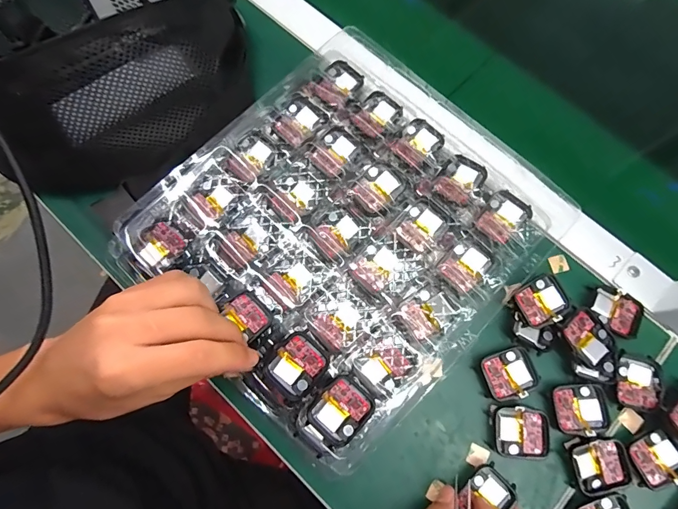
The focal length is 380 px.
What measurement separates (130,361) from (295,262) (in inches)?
5.50

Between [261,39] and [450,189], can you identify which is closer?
[450,189]

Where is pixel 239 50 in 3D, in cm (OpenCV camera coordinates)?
(-9.5, -19.5, 36.1)

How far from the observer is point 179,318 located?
0.225 metres

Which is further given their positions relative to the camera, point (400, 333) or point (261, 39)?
point (261, 39)

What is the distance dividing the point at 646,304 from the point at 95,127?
0.493m

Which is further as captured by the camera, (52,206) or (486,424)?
(52,206)

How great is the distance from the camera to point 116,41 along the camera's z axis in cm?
28.7

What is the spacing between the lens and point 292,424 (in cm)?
28.1

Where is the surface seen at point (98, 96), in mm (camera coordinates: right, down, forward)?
(-194, -127, 301)

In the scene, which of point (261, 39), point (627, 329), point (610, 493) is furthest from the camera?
point (261, 39)

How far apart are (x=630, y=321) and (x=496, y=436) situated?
0.153 m

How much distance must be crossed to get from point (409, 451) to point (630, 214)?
0.401 metres

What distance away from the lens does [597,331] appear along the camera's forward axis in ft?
1.035

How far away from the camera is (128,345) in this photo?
0.676ft

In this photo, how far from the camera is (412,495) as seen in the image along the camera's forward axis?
29.7 centimetres

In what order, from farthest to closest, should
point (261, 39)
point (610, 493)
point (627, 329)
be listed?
point (261, 39) → point (627, 329) → point (610, 493)

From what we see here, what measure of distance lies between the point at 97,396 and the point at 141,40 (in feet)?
0.874

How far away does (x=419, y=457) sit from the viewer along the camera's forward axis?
30.2cm

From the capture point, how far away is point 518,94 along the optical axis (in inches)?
17.96

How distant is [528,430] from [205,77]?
403mm

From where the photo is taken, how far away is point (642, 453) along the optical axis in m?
0.300

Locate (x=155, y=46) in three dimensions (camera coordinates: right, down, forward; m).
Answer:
(-0.150, -0.169, 0.307)
